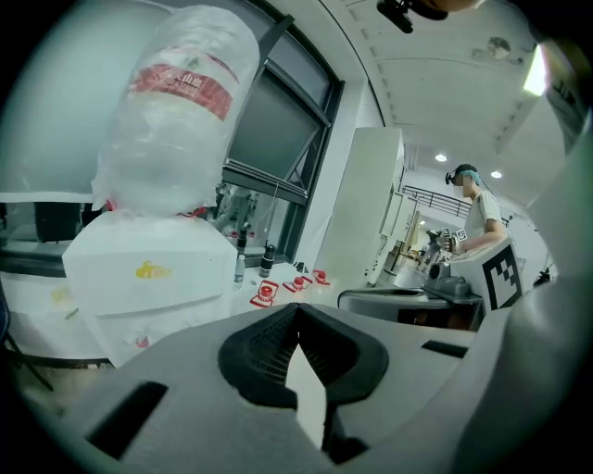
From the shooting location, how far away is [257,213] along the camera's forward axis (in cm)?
128.5

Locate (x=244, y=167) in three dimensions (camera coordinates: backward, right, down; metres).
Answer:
(-0.793, -0.324, -0.420)

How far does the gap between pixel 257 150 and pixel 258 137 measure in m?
0.094

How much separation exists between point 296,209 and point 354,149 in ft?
2.617

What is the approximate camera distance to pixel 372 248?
3.371ft

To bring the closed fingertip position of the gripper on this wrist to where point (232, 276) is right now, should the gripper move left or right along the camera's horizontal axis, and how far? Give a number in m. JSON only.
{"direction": "left", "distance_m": 0.142}

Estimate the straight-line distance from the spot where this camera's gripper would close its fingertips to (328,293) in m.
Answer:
1.056

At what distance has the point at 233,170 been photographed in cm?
75.8

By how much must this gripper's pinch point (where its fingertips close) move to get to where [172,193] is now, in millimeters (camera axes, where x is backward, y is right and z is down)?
(-90, -232, -129)

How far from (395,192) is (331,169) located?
2.048ft

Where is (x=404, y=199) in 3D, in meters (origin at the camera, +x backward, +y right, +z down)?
(-1.072, 0.989, -0.319)

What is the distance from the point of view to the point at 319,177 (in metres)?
1.300

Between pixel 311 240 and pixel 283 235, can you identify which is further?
pixel 283 235

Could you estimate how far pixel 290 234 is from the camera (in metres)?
1.455

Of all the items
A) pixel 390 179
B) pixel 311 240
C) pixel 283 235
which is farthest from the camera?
pixel 283 235

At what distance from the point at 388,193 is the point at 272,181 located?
865 mm

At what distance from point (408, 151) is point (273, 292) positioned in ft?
22.498

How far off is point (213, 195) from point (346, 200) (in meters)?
1.034

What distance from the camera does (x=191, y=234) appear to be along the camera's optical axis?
0.226 meters

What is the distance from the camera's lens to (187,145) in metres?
0.172

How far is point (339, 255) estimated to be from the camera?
1.134 meters

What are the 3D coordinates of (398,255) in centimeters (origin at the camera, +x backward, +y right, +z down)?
(-240.5, 204.4, 43.4)

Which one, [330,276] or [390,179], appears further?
[330,276]

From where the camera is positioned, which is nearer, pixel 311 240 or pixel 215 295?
pixel 215 295

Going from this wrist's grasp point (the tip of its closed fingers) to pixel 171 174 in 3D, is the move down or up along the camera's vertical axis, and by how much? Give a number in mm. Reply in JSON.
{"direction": "up", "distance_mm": 154}

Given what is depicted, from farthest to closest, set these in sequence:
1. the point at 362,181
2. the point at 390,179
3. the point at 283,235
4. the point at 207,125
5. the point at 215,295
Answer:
the point at 283,235, the point at 362,181, the point at 390,179, the point at 215,295, the point at 207,125

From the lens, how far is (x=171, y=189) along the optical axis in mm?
194
